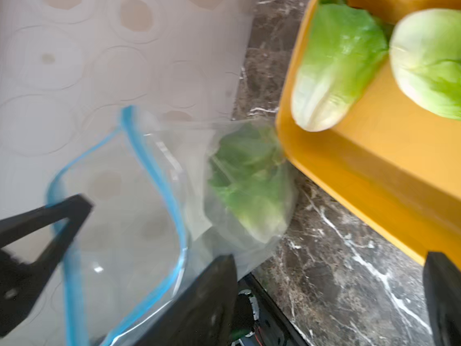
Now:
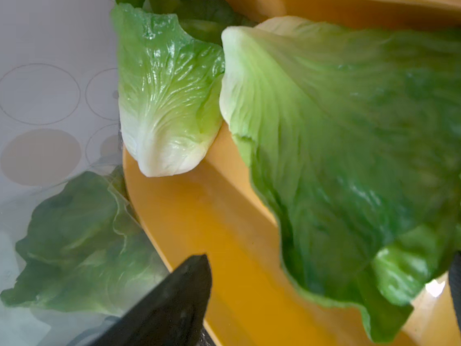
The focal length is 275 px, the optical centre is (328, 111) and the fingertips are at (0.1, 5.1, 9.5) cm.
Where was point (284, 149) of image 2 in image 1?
out of view
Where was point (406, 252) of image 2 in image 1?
out of view
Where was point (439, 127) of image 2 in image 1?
out of view
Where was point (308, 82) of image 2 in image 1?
out of view
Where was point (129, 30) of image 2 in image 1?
[332, 19]
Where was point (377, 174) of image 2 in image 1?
out of view
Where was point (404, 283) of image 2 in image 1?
out of view
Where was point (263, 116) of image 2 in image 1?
[459, 45]
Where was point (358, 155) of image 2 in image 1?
out of view
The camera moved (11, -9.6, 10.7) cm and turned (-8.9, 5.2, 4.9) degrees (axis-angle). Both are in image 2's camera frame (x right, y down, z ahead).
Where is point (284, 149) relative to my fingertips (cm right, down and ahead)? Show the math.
Match in image 1: out of view, so can't triangulate
Estimated depth ≈ 10.4 cm
Right of the camera = (x - centre x) · depth / focal length = (284 - 328) · 10.4 / 275 = -1.7 cm
Down from the camera = (y - centre y) · depth / focal length = (149 - 111) · 10.4 / 275 = 1.4 cm
Offset = (right, down, depth) - fingertips = (-1.7, 1.4, 10.4) - (0.1, 5.1, 9.5) = (-1.8, -3.7, 0.9) cm
Is that point where the fingertips would close? no
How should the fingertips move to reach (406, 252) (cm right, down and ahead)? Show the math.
Match in image 1: out of view, so can't triangulate
Estimated depth ≈ 9.0 cm
Right of the camera ≈ 2.6 cm
Down from the camera ≈ 4.3 cm
Offset = (right, down, depth) - fingertips = (2.6, 4.3, 9.0) - (0.1, 5.1, 9.5) = (2.5, -0.8, -0.5) cm
Is that point where the fingertips would close? maybe
